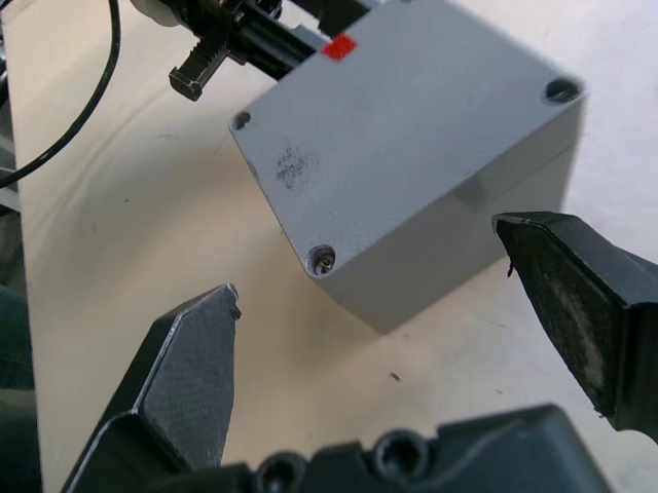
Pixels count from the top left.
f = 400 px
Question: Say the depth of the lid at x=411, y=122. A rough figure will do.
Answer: The camera depth at the lid at x=411, y=122 is 0.11 m.

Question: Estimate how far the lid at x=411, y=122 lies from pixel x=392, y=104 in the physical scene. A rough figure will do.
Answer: In the real scene, pixel x=392, y=104 and the lid at x=411, y=122 are separated by 0.01 m, point to point.

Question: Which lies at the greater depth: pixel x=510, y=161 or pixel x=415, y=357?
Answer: As for pixel x=510, y=161 and pixel x=415, y=357, the farther away is pixel x=415, y=357.

